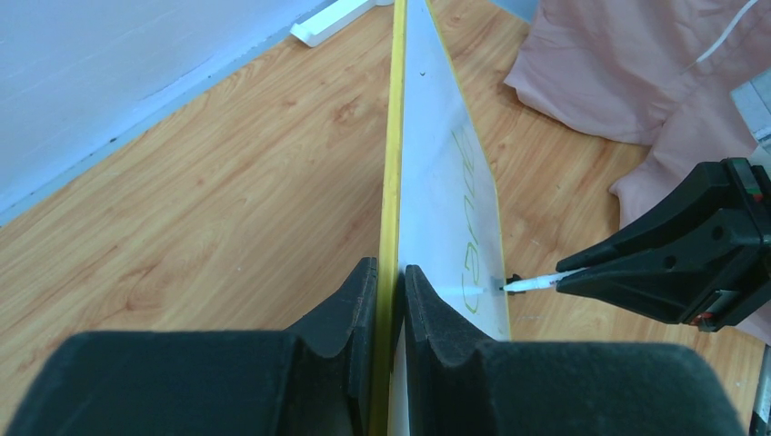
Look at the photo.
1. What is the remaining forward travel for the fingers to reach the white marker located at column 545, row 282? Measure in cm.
7.9 cm
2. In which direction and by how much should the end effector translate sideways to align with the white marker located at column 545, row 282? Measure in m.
0.117 m to the right
